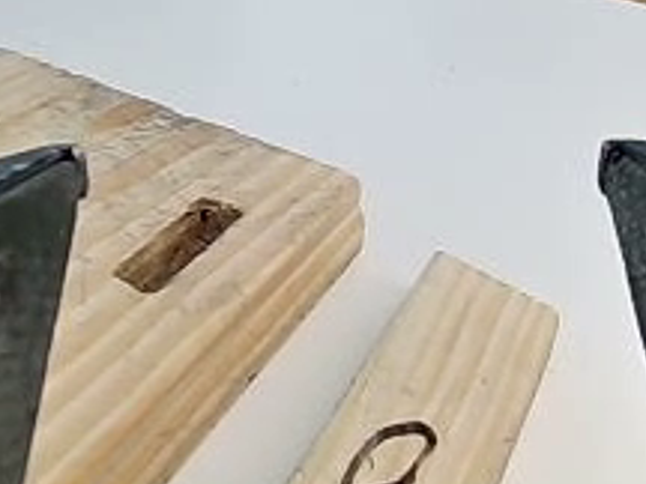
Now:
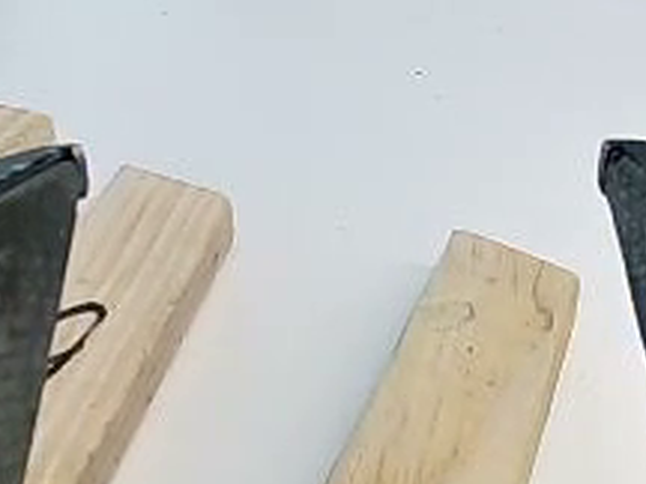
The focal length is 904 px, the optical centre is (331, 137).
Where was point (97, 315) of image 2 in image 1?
[415, 423]
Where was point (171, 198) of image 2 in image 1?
[486, 292]
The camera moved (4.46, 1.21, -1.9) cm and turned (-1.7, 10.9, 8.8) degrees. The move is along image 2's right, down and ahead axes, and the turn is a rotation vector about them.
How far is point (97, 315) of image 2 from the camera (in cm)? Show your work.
Same point in image 1: (415, 423)
Lens distortion: small
With the camera's turn undone = (415, 423) rotated by (1.7, -10.9, -8.8) degrees = (283, 390)
Disparity in x = 283 - 97 = 186 px
Pixels from centre = 283 - 331 = -48 px
Depth = (focal length * move right - pixels from centre * move ahead) / disparity = (904 * 4.46 - (-48) * (-1.9)) / 186 = (4031.84 - 91.2) / 186 = 3940.64 / 186 = 21.2 cm
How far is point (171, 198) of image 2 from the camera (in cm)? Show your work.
Same point in image 1: (486, 292)
Lens distortion: small
With the camera's turn undone = (486, 292) rotated by (1.7, -10.9, -8.8) degrees = (332, 250)
Disparity in x = 332 - 171 = 161 px
Pixels from centre = 332 - 331 = 1 px
Depth = (focal length * move right - pixels from centre * move ahead) / disparity = (904 * 4.46 - 1 * (-1.9)) / 161 = (4031.84 - (-1.9)) / 161 = 4033.74 / 161 = 25.1 cm
